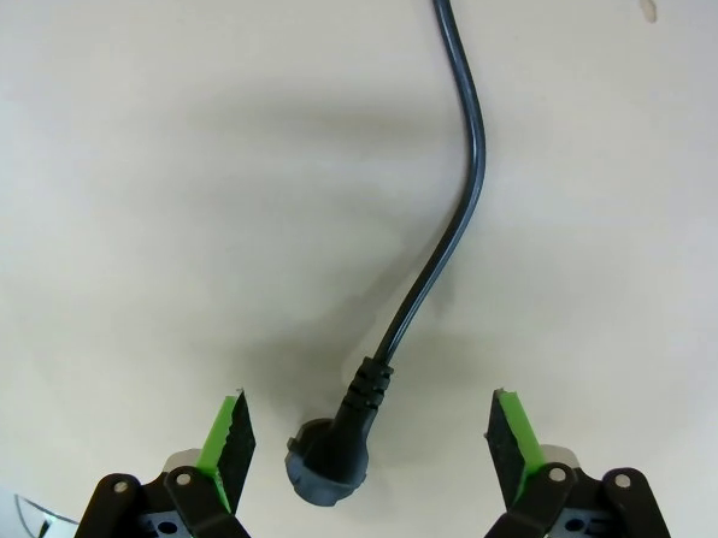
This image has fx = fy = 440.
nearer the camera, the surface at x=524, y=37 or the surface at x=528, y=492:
surface at x=528, y=492
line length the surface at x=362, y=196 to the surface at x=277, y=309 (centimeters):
6
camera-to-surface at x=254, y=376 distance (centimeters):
19
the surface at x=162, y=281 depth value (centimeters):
18
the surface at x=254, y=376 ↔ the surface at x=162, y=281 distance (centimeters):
6
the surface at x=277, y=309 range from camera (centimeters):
18
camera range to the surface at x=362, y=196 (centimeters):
17
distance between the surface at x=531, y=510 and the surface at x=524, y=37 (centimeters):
16
